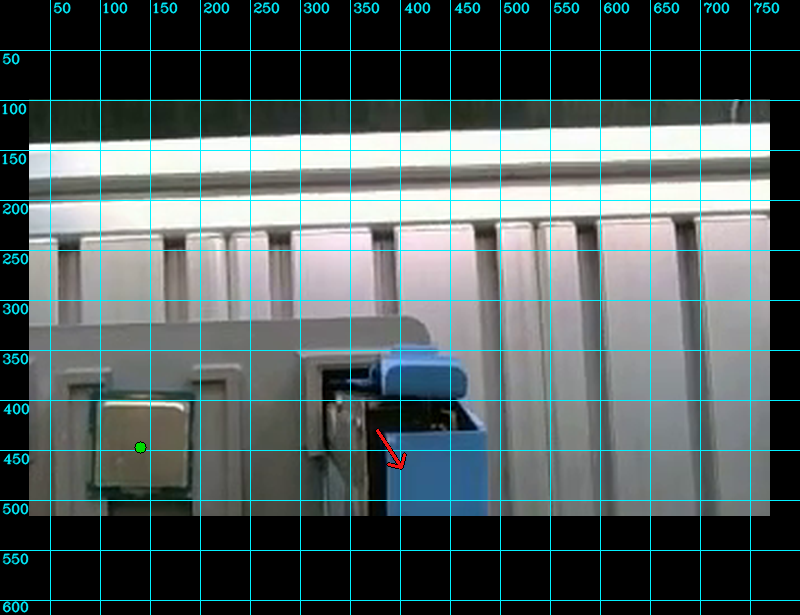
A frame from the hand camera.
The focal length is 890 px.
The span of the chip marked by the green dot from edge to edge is 33 millimeters.
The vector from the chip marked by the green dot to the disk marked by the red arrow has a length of 157 millimeters.
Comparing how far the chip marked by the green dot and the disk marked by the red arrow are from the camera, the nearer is the disk.
